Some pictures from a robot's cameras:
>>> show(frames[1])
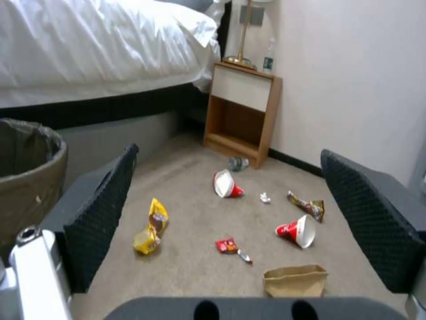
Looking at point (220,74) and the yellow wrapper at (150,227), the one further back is point (220,74).
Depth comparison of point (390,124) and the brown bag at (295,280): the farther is point (390,124).
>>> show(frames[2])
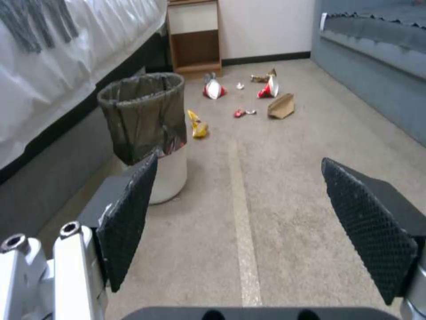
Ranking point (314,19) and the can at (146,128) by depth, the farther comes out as point (314,19).
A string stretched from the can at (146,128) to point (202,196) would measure 0.8 feet.
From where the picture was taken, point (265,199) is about 2.1 feet away.
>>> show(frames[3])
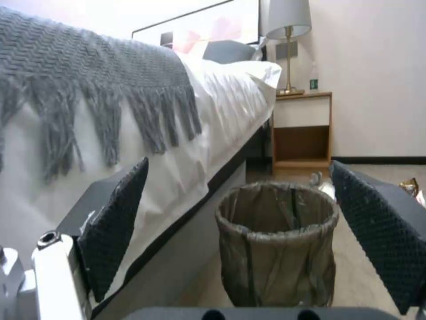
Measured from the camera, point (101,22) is 7.4 feet away.
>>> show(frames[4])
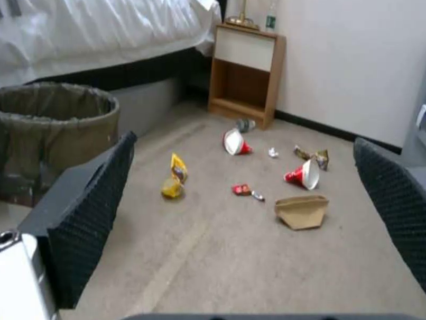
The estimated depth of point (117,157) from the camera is 0.4 feet.
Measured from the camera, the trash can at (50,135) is 1.6 feet away.
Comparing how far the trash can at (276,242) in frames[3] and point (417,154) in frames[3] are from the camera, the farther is point (417,154) in frames[3].
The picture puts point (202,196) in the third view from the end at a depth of 2.2 feet.
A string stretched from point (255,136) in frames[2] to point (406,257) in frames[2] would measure 2.9 feet.
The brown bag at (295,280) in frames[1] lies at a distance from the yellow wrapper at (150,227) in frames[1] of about 1.4 feet.
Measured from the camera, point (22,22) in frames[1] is 1.7 feet away.
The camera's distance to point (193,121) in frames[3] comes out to 1.7 feet.
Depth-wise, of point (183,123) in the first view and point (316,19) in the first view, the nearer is point (316,19) in the first view.
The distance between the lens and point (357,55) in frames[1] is 4.0 feet.
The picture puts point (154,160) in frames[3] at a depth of 1.3 feet.
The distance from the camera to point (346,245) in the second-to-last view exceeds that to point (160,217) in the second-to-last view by 1.2 feet.
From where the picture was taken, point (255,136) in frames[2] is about 3.1 feet away.
